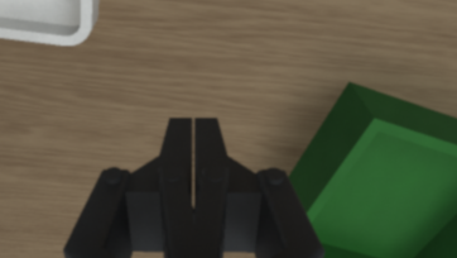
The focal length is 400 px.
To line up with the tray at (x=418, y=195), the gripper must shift right.
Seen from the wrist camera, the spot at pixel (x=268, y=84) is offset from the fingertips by 47 millimeters to the right.
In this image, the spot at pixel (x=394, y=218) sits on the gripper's right.
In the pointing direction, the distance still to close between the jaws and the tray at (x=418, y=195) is 105 millimeters.
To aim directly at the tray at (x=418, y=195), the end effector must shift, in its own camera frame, down.
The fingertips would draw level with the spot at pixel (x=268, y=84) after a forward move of 110 millimeters.
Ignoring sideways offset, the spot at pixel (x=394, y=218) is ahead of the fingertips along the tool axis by 104 millimeters.
